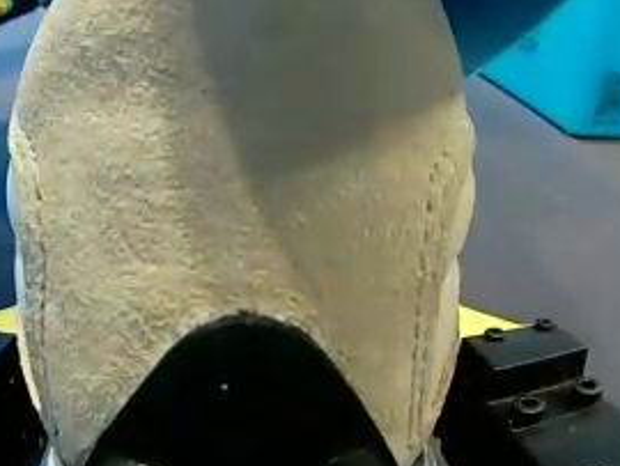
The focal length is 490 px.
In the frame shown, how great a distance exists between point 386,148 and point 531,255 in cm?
18.1

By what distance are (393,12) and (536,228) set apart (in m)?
0.208

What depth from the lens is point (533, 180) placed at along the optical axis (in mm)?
288

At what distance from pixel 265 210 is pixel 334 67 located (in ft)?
0.071

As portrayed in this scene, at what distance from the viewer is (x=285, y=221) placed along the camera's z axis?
0.065 m

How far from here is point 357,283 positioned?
68mm

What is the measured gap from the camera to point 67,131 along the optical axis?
63 mm

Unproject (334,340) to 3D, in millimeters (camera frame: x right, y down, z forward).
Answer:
(4, 15, 67)

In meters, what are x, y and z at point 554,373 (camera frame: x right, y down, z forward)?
(0.047, 0.029, 0.082)

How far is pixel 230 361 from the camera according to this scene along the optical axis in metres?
0.062

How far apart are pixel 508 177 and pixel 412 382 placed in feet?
0.817

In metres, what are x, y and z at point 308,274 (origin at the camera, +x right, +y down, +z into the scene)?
(0.000, 0.006, 0.066)

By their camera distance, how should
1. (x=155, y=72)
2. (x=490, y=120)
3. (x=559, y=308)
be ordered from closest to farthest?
(x=155, y=72) → (x=559, y=308) → (x=490, y=120)

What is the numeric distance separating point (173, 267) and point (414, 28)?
49 millimetres

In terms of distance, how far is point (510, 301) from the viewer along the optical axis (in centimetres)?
19.0

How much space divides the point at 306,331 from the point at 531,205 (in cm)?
23.5

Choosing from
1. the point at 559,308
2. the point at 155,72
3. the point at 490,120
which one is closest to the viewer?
the point at 155,72

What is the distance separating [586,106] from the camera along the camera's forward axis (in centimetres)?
35.0

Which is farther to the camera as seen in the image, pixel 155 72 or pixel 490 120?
pixel 490 120

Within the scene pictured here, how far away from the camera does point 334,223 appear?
66 millimetres

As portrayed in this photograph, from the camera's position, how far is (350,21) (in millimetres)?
63

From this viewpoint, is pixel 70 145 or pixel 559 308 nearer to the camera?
pixel 70 145

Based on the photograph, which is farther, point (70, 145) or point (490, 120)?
point (490, 120)
